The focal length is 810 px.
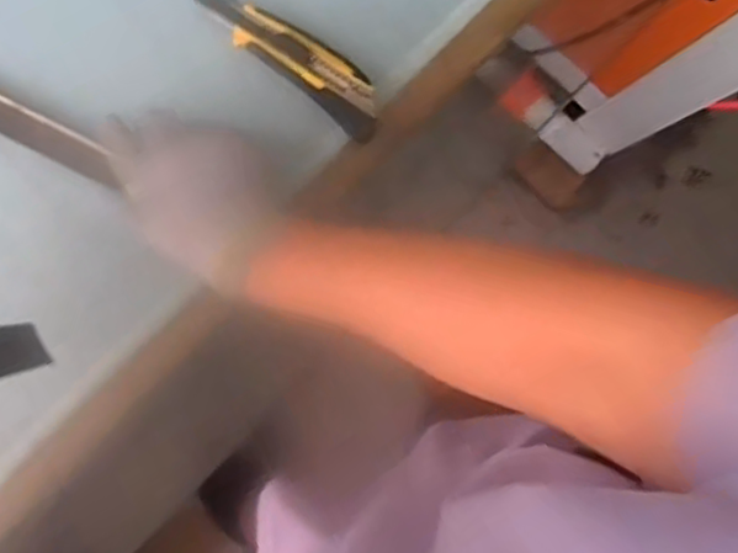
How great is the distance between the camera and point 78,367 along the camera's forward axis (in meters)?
0.56

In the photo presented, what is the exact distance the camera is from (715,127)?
1546 millimetres

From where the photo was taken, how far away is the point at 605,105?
4.285ft

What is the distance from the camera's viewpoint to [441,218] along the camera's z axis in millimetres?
1413

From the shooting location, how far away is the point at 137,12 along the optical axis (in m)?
0.58

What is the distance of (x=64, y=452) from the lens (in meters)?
0.56

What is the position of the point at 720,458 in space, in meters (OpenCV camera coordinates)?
(0.117, 0.059, 0.309)

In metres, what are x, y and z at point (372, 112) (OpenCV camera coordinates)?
(0.001, -0.124, 0.601)

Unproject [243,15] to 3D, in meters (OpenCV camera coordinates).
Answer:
(-0.095, -0.195, 0.577)

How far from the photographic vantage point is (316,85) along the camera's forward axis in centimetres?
59.1

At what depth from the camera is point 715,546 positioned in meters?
0.25

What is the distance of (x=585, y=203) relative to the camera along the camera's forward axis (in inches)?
64.41
